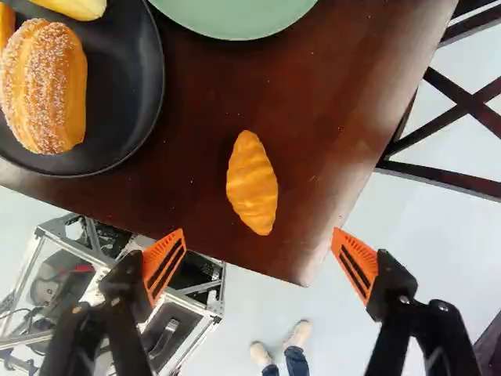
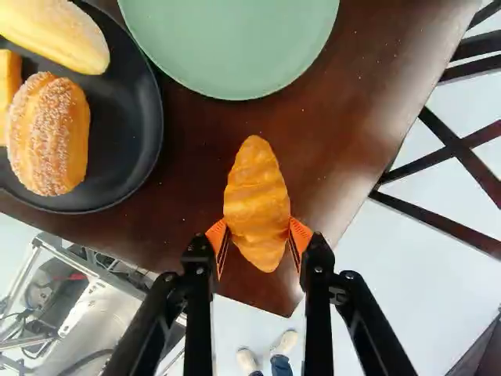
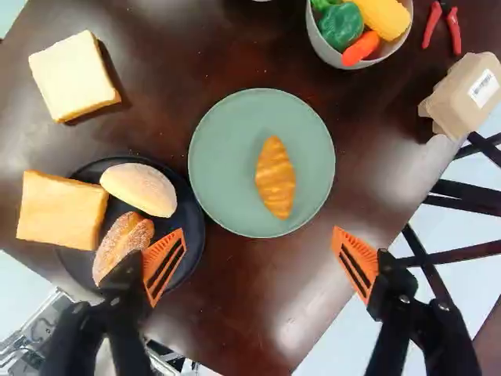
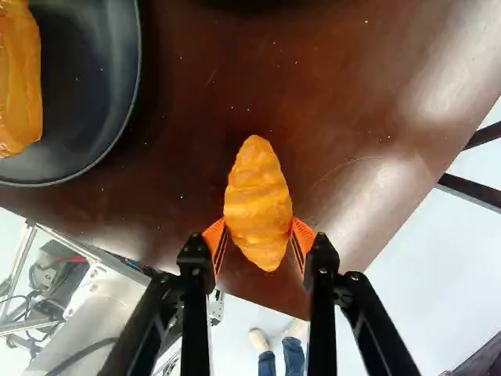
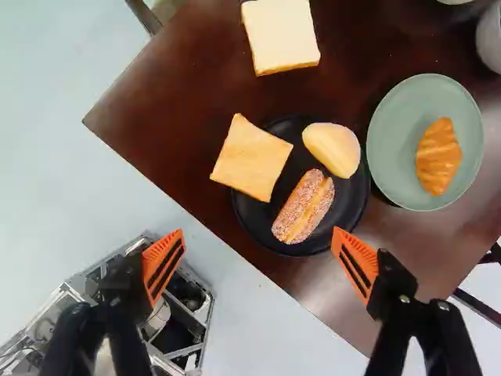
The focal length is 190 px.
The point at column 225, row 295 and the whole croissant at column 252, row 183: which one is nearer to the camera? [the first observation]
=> The whole croissant at column 252, row 183
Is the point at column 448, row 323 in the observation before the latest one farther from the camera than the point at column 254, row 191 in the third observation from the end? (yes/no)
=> Yes
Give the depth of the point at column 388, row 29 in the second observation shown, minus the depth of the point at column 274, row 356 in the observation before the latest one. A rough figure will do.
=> -41 in
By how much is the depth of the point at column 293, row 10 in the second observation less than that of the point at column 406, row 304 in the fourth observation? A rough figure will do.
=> 40 in
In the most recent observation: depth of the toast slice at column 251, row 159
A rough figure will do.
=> About 12 in
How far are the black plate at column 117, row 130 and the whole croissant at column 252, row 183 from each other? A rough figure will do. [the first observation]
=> About 7 in
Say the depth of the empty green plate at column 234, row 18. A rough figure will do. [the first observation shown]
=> About 8 in
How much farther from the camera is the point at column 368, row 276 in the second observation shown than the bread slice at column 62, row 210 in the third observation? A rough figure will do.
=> 36 in
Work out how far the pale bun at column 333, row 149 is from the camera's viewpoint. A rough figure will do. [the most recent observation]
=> About 12 in
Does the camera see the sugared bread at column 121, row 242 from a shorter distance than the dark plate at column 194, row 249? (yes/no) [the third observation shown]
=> Yes
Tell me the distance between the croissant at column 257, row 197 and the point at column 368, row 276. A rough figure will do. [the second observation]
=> About 54 in
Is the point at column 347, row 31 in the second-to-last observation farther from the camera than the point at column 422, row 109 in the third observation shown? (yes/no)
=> No
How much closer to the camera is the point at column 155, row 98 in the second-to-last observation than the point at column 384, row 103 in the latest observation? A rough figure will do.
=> 6 in
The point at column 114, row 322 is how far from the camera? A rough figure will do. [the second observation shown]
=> About 20 in
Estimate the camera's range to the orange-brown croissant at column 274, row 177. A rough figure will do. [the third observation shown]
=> About 12 in
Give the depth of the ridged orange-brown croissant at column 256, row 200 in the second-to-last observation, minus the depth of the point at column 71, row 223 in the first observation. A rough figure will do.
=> -14 in
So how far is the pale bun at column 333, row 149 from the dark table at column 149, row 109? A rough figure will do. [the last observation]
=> About 12 in
